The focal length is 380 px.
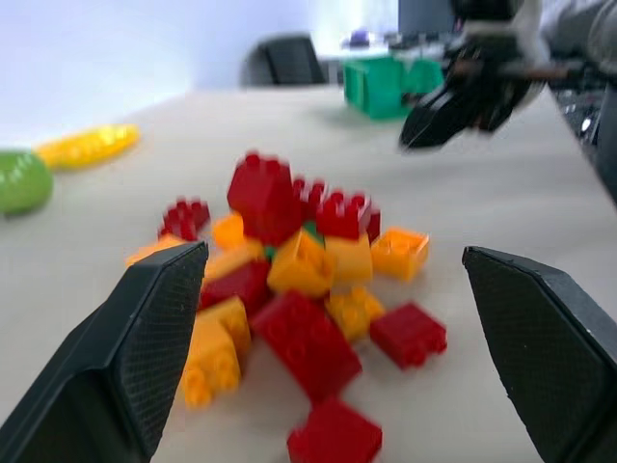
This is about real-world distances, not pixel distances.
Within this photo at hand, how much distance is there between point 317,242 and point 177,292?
0.16m

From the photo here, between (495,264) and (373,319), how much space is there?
0.443 ft

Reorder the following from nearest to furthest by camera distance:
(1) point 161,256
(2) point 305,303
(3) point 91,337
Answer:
(3) point 91,337
(1) point 161,256
(2) point 305,303

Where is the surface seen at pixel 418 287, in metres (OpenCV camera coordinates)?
(0.075, 0.037, 0.256)

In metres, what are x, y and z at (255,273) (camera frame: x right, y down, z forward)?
(-0.031, 0.024, 0.229)

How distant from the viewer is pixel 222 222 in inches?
11.51

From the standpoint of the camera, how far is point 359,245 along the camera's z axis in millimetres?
240

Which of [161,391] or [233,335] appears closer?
[161,391]

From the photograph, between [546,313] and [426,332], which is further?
[426,332]

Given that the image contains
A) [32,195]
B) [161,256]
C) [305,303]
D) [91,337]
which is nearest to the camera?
[91,337]

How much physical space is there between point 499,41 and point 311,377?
0.23m

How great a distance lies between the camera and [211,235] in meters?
0.33

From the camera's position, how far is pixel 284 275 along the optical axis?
0.21m

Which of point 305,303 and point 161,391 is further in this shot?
point 305,303

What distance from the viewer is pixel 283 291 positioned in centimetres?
21.5

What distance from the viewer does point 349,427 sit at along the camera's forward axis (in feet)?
0.53

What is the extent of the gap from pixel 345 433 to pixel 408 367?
0.06 metres

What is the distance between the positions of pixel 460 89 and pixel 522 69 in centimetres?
4.2

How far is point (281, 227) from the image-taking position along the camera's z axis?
0.763 ft

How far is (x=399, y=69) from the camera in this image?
2.177ft

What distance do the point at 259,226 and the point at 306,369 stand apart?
9.2 centimetres

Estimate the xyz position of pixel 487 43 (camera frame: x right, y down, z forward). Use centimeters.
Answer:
(11.3, -12.0, 23.8)

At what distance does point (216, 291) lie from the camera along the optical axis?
21.7 centimetres
